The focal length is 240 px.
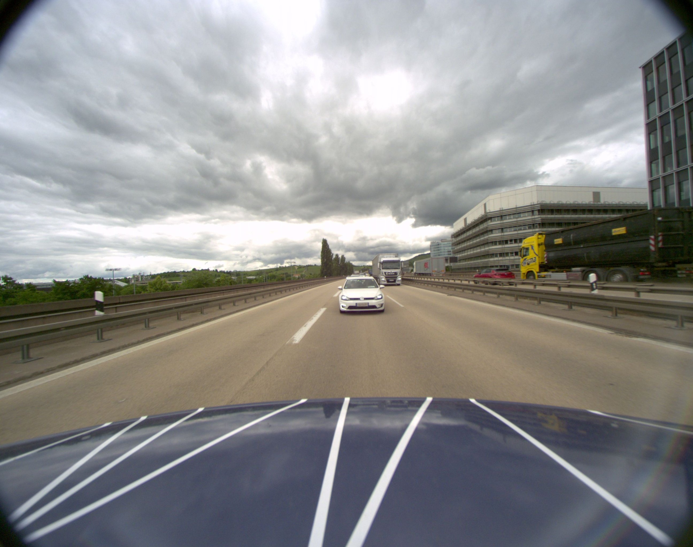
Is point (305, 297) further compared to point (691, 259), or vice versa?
point (305, 297)

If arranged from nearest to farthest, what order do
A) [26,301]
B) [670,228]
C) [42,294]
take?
[670,228], [26,301], [42,294]

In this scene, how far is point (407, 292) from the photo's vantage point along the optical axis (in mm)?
20307

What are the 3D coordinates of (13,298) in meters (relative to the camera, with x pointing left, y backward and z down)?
(60.37, -43.95, 4.02)

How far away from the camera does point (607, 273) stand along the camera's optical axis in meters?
13.7

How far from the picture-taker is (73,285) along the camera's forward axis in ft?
155

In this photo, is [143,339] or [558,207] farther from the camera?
[558,207]

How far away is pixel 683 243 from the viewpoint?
403 inches

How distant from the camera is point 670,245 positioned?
1066cm

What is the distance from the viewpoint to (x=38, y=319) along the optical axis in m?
5.46

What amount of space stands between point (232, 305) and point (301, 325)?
7.37 meters

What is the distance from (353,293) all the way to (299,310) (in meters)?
2.82

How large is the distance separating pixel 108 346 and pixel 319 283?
3311 centimetres

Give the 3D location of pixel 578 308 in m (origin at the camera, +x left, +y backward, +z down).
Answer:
(-7.89, -8.32, 1.12)

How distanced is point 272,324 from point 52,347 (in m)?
4.91

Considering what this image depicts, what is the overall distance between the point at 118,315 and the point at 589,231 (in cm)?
2275

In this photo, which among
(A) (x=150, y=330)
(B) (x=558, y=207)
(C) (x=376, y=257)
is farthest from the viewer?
(B) (x=558, y=207)

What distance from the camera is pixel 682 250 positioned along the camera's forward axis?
33.6 ft

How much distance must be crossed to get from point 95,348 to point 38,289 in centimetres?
7249

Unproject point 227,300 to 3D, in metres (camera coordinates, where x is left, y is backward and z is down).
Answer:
(5.60, -11.35, 1.13)

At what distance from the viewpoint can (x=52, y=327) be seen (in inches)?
228

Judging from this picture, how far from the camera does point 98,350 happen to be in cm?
569

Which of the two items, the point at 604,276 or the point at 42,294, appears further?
the point at 42,294
